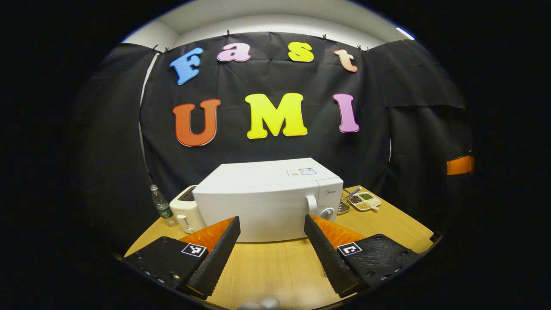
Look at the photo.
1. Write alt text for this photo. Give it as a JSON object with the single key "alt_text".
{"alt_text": "Fisheye view of two black and orange gripper fingers in front of a white microwave on a wooden table, with colourful letters spelling Fast UMI on a black curtain behind."}
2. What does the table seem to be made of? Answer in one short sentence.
It seems to be made of light-coloured wood.
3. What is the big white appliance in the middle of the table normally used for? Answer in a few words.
Heating food
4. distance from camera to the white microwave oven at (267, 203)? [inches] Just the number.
12.0
